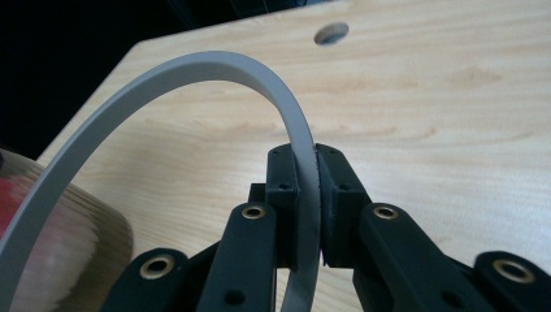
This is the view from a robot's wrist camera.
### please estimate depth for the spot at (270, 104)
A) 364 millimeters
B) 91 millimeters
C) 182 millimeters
A)

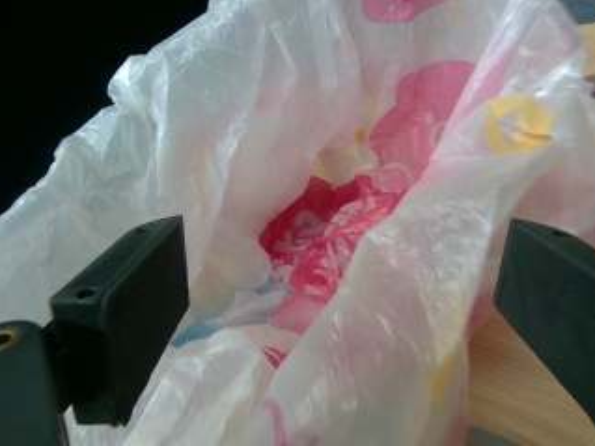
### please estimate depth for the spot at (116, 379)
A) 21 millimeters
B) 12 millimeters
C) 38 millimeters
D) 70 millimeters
D)

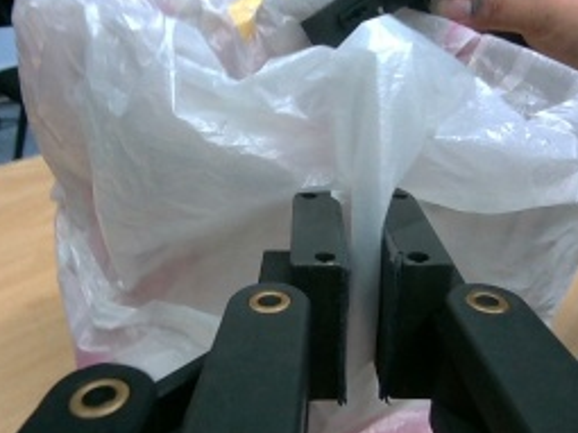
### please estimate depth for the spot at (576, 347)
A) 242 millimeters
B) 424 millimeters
B)

